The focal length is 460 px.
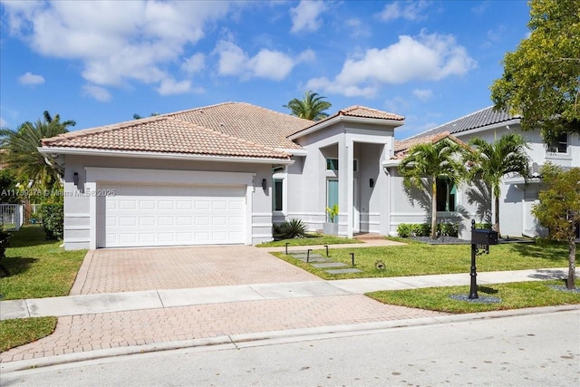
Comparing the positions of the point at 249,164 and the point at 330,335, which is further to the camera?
the point at 249,164

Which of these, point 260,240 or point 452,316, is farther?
point 260,240

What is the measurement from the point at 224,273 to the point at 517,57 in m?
9.40

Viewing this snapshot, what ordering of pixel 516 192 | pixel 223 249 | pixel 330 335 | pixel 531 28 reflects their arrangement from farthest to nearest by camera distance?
pixel 516 192 → pixel 223 249 → pixel 531 28 → pixel 330 335

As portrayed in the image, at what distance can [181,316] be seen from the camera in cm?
736

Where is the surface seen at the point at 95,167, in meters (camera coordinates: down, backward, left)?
(-0.87, -15.03, 6.42)

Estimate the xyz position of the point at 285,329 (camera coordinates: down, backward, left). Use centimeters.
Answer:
(200, -671, 6)

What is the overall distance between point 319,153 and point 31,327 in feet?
55.5

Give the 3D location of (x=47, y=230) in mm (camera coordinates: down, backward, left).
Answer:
(1599, -19594, 10430)

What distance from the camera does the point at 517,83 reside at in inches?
472

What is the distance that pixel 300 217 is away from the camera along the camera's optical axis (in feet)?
73.8

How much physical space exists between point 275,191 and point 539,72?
13.3 metres

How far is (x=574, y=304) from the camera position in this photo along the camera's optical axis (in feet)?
27.8

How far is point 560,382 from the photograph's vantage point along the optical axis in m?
4.80

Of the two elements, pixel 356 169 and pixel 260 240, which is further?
pixel 356 169

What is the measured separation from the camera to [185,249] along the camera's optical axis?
15664 mm

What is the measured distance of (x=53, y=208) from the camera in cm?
1914

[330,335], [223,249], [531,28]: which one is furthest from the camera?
[223,249]

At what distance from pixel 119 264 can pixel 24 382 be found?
787 centimetres

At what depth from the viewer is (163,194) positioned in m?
16.1

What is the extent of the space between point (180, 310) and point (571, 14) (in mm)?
11776

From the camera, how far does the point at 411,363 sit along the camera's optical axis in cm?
537

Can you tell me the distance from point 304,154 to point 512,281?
1333 centimetres
